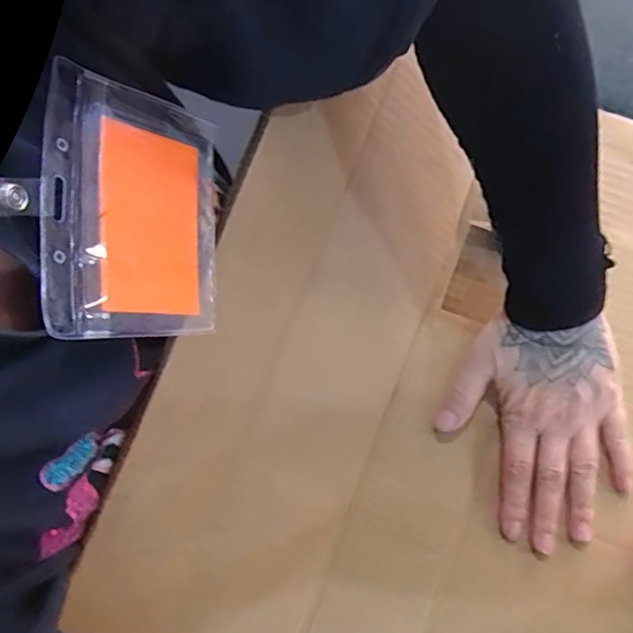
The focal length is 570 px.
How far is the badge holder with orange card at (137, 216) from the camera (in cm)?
23.7
